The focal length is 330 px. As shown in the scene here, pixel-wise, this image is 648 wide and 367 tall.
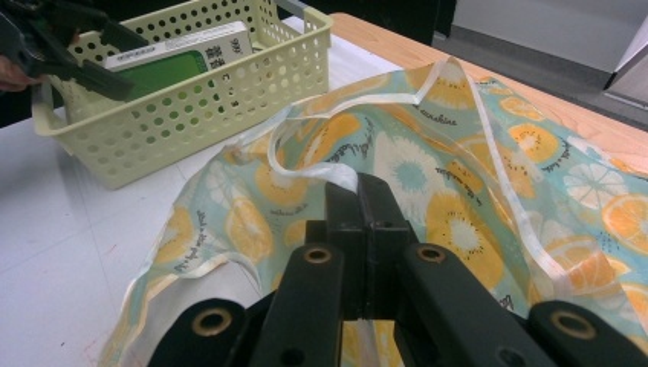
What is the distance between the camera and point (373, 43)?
0.527m

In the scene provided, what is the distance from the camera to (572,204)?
260 mm

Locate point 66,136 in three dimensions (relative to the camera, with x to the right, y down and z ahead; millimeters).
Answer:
(-211, -38, 270)

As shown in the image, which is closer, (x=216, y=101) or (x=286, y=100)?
(x=216, y=101)

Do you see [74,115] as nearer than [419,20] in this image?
Yes

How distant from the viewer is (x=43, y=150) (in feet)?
1.262

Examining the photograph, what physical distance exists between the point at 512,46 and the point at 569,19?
24.9 cm

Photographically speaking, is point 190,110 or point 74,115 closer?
point 190,110

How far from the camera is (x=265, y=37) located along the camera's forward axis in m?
0.501

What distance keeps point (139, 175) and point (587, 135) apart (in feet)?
1.515

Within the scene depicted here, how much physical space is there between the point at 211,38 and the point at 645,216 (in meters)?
0.395

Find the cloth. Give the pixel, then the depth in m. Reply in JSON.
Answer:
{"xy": [428, 190], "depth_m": 0.156}

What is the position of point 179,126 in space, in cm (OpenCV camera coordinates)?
(-14.1, -5.6, 32.4)

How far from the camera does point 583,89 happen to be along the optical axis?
1397mm

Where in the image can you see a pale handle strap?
(306, 173)

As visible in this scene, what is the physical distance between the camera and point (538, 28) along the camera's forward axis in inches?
57.35

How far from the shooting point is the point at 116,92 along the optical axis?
29.1 centimetres

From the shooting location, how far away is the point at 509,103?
0.337 meters

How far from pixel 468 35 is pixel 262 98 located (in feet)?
5.732
